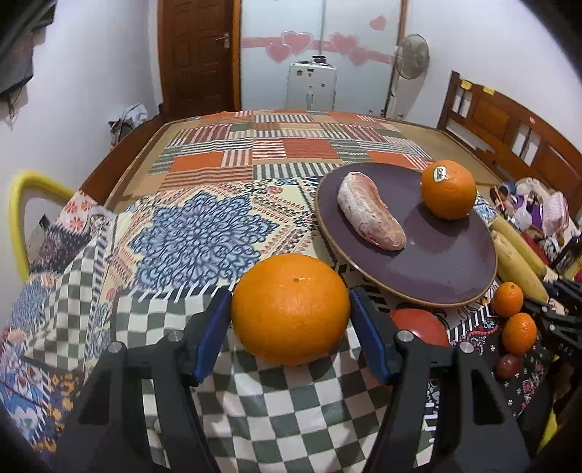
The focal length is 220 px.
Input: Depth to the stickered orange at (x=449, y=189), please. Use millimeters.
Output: Close to 173 mm.
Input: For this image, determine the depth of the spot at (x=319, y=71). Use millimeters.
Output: About 1308 mm from the camera.
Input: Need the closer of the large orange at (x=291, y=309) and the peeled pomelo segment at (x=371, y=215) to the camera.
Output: The large orange is closer.
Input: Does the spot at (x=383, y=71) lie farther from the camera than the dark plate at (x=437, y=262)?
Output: Yes
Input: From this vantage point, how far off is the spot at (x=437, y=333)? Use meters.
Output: About 0.087 m.
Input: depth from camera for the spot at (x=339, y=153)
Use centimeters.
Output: Close to 73.7 cm.
